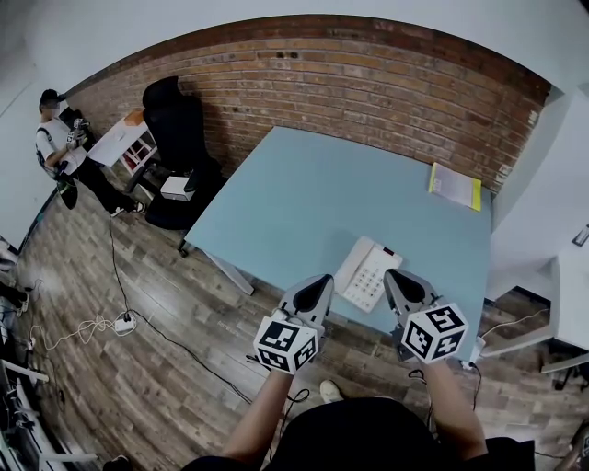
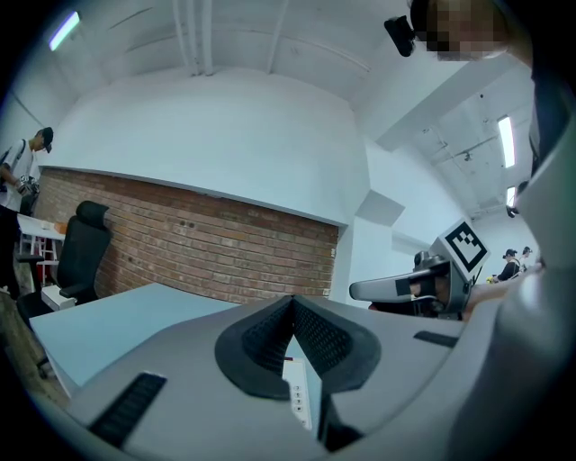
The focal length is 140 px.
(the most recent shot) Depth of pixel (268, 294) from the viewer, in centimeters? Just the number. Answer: 86.1
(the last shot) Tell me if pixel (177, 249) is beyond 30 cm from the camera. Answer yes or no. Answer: Yes
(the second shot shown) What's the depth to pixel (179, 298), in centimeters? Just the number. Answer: 60.9
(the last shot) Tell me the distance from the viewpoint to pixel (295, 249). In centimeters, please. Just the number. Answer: 96.1
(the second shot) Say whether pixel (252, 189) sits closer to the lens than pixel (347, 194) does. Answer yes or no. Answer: Yes
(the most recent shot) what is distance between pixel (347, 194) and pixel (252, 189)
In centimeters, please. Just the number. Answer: 71.3
